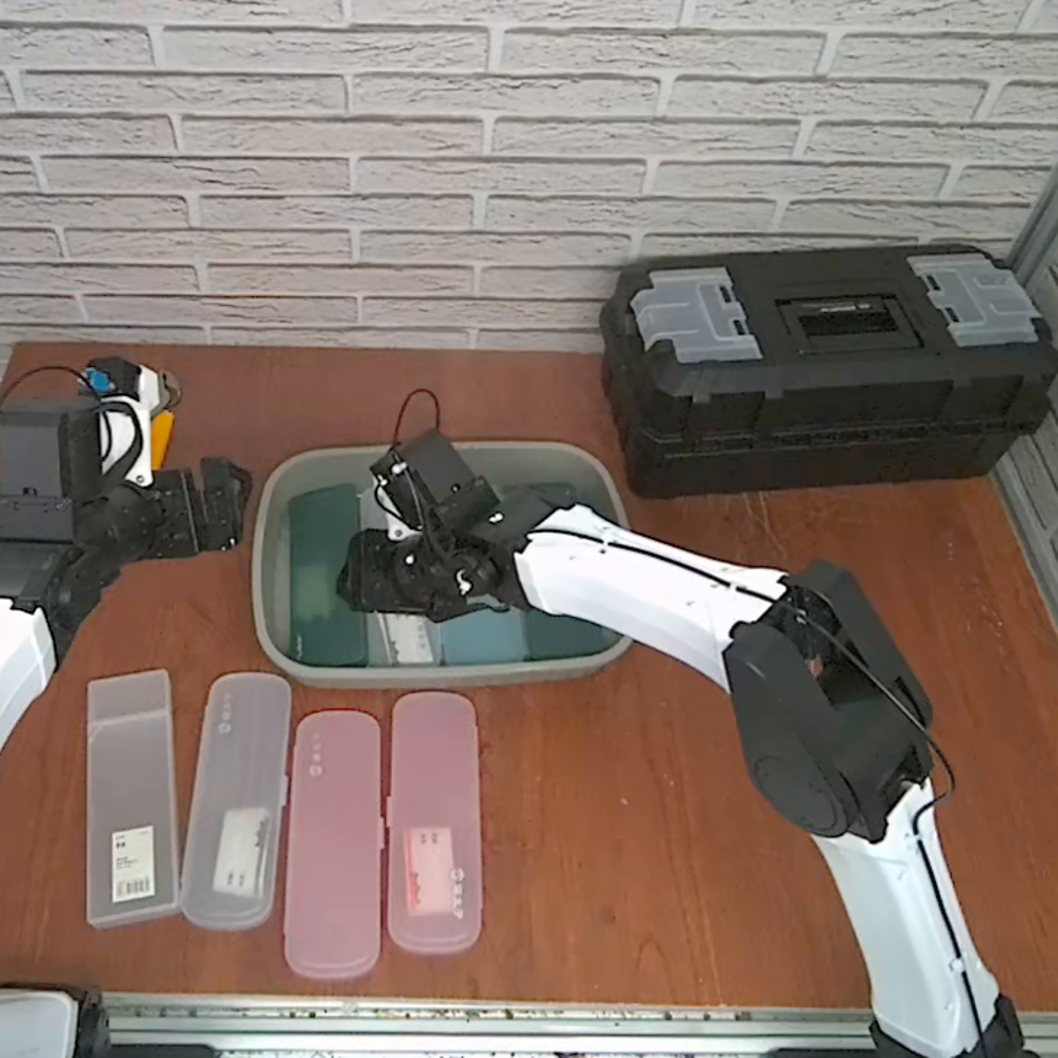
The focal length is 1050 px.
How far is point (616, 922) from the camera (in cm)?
84.3
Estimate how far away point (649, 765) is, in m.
0.923
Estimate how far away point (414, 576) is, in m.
0.837
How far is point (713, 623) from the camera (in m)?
0.586
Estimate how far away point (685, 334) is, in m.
1.013
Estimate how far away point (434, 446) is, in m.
0.778
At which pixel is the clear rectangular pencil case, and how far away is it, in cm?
(131, 829), 86.0 cm
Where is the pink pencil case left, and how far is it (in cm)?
(334, 897), 84.1 cm
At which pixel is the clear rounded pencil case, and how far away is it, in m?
(238, 875), 0.845 m
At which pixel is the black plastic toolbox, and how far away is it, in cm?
(745, 375), 98.6 cm
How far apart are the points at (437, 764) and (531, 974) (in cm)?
18.0
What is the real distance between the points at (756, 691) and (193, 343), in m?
0.870
